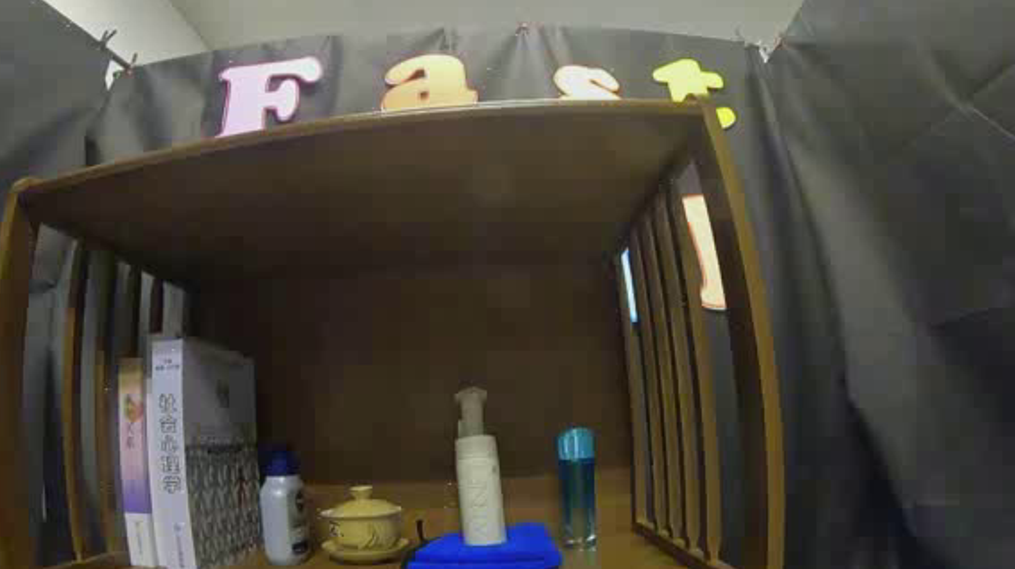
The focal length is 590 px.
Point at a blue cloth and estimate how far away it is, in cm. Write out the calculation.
Position in the image: (450, 559)
Edges: (409, 561), (555, 545)
Size in pixels = √((555 − 409)² + (561 − 545)²) = 147 px
Physical size ≈ 13.3 cm
Distance from the camera = focal length × physical size ÷ size in pixels = 590 × 13.3 ÷ 147 = 53.4 cm
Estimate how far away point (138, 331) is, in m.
0.569
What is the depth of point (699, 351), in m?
0.430
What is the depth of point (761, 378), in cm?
32.8
